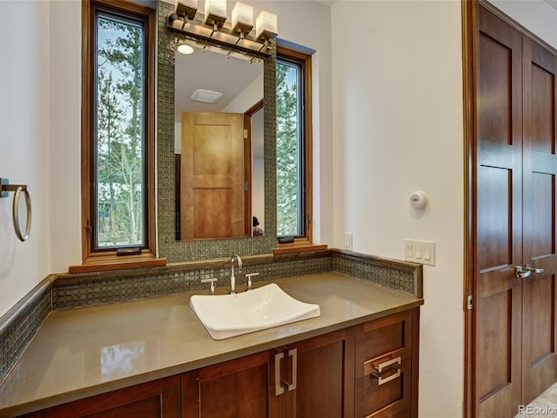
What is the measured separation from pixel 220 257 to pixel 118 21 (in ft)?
4.47

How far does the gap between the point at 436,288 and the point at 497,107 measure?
1.00 meters

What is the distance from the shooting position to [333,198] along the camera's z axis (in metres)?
2.07

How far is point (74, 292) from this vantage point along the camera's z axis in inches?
51.4

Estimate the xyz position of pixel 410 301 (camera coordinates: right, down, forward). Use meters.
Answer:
(0.64, 0.45, 1.48)

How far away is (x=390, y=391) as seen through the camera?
1448 mm

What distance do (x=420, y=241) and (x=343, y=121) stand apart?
3.00ft

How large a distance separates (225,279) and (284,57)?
151 centimetres

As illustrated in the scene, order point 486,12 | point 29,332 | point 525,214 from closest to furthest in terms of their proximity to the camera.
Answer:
point 29,332, point 486,12, point 525,214

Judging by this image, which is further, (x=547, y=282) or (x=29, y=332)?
(x=547, y=282)

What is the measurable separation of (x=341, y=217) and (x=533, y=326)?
1348mm

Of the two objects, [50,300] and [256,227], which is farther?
[256,227]

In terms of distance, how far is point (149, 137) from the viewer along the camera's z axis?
5.13 feet

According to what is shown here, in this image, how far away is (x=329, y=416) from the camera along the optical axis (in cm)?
125

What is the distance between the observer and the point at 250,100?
182 cm

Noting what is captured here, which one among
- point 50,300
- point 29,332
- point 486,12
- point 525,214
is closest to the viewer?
point 29,332

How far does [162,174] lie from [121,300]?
652 mm

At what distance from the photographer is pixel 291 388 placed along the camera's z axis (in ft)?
3.67

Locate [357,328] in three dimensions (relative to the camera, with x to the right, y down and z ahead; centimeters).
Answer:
(34, 52, 131)

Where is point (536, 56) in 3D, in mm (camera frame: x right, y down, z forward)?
(1600, -947, 1905)

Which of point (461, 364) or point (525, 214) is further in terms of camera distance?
point (525, 214)

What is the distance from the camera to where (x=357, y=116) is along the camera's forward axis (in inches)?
73.7

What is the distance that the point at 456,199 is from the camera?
140 cm
